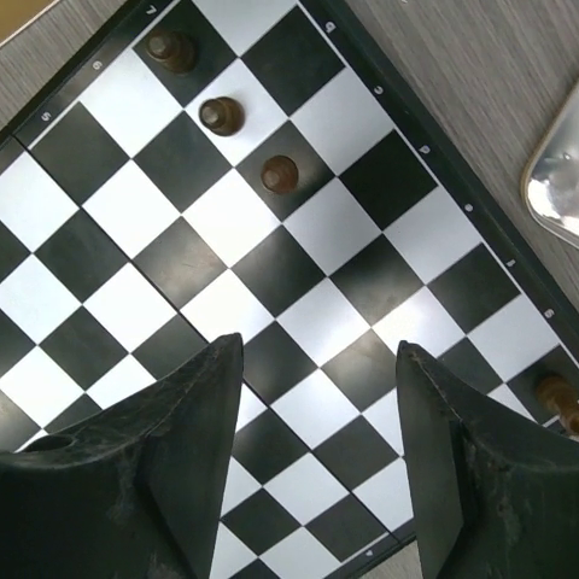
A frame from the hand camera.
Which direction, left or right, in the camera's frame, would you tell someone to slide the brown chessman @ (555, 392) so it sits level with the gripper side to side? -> Left.
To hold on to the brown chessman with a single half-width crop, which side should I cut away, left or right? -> Left.
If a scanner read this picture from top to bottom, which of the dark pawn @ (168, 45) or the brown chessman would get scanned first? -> The dark pawn.
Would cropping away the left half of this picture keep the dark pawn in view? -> No.
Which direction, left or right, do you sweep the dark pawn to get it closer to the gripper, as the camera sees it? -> Right.
